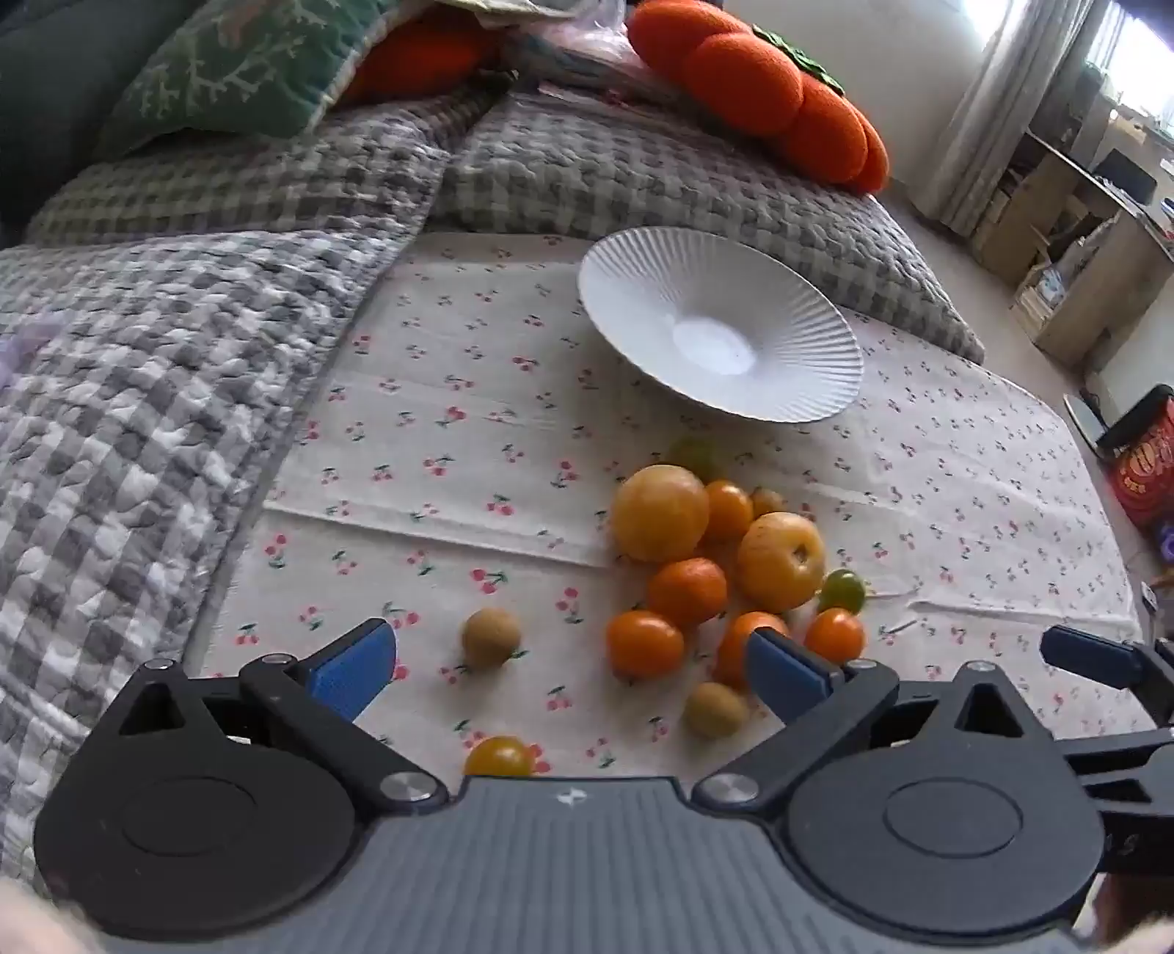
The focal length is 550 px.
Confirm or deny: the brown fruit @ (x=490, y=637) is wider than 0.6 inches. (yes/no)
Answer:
Yes.
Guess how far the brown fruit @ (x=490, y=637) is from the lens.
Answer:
22.7 centimetres.
